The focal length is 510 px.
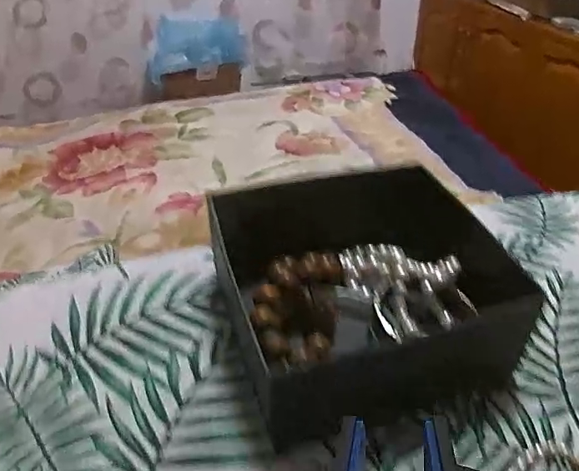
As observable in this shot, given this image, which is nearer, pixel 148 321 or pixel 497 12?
pixel 148 321

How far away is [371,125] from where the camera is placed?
4.001 ft

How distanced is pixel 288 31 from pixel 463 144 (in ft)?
3.811

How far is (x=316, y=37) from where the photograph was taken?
6.688 ft

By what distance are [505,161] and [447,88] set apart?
1.091m

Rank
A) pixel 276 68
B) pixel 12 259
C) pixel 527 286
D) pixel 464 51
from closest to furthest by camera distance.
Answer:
1. pixel 527 286
2. pixel 12 259
3. pixel 464 51
4. pixel 276 68

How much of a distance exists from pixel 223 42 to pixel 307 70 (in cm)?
39.3

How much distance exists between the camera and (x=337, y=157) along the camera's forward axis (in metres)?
1.066

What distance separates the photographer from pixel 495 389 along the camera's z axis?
0.228 meters

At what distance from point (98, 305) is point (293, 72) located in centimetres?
194.9

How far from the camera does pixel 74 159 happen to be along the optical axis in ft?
3.603

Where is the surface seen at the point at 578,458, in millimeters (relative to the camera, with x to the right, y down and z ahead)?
(128, 100, 189)

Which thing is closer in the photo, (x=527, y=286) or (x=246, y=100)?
(x=527, y=286)

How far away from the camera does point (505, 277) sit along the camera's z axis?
0.228 meters

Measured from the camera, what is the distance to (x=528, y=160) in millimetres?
1632

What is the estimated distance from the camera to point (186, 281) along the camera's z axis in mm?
299

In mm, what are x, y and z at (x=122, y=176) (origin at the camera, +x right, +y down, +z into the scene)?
(-347, -126, 1019)

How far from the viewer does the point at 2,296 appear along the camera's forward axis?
292 millimetres

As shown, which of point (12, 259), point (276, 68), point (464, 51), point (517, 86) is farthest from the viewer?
point (276, 68)

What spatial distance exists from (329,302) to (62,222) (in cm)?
76.9

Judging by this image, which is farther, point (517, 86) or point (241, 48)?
point (241, 48)

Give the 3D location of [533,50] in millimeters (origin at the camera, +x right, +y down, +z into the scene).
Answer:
(783, -652, 1516)

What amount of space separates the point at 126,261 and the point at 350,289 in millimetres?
143
